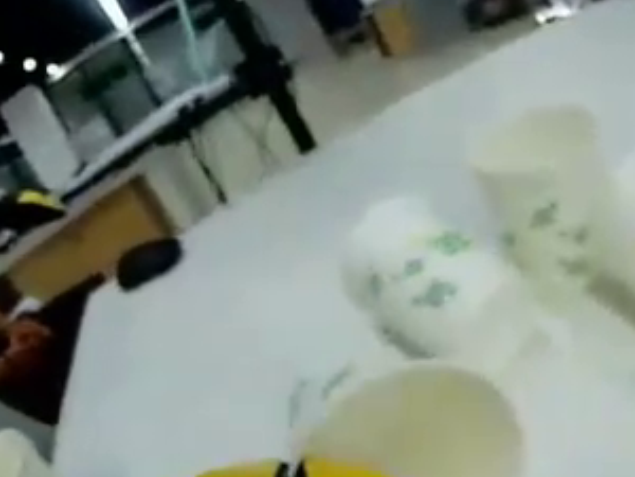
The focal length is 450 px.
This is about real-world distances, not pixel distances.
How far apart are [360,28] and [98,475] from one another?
600.0cm

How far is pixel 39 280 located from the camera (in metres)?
1.759

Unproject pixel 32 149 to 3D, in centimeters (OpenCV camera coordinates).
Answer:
(-371.3, -122.9, 499.6)

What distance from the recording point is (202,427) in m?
0.253

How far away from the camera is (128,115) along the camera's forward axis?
534.1cm

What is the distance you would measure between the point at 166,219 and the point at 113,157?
5.414ft

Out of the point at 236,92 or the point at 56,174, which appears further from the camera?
the point at 56,174

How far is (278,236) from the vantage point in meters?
0.447

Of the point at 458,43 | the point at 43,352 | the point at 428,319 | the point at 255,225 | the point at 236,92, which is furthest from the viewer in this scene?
the point at 458,43

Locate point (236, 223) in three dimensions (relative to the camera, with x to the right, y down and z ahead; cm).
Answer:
(-9.9, -1.8, 54.1)

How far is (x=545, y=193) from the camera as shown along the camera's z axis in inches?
7.27

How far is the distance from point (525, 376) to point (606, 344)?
0.043 m

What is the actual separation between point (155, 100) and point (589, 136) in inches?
233.94

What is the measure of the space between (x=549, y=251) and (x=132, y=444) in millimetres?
279

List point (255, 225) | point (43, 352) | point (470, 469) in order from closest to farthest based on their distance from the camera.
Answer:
1. point (470, 469)
2. point (255, 225)
3. point (43, 352)

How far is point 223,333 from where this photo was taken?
0.337 metres

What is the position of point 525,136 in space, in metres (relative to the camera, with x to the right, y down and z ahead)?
(0.105, -0.051, 0.205)

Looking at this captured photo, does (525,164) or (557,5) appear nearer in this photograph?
(525,164)

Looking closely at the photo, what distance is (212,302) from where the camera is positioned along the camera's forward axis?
38.9cm

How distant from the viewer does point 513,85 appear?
522 millimetres

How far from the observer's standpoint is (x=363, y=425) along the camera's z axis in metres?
0.108

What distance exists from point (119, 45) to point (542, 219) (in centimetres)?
605.9
